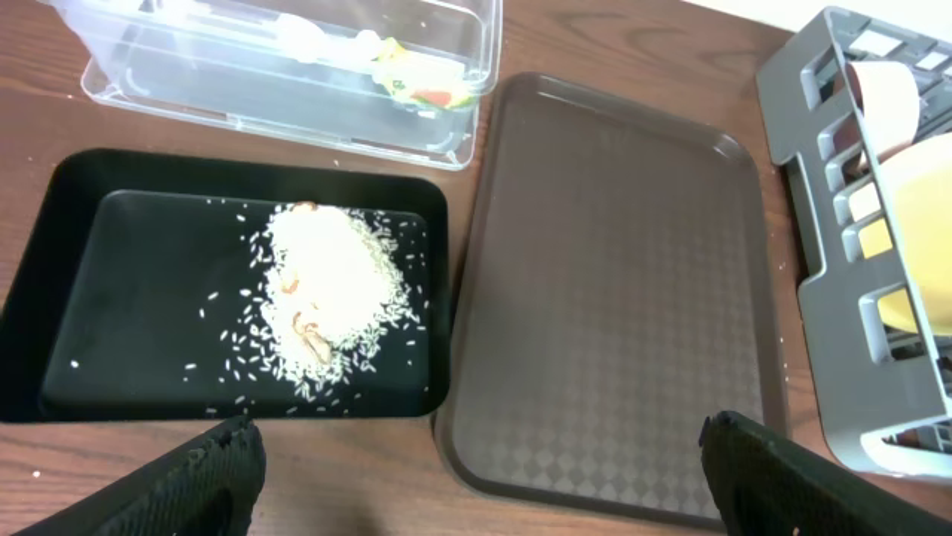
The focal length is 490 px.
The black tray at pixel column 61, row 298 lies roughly 36 cm from the fingertips.
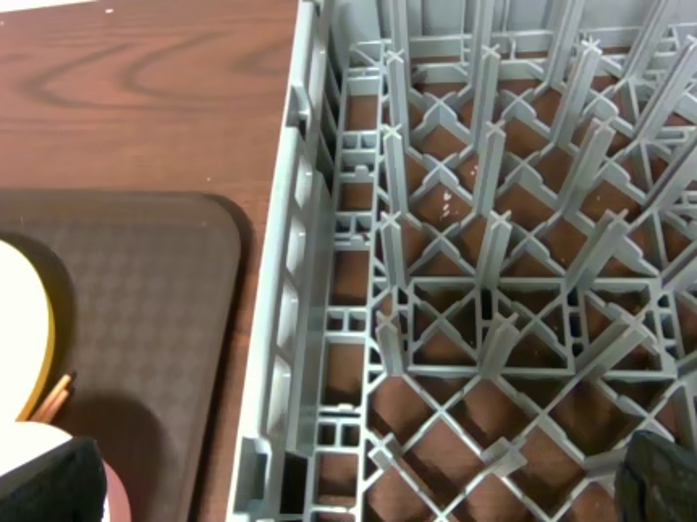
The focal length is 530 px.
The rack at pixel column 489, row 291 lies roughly 24 cm from the fingertips.
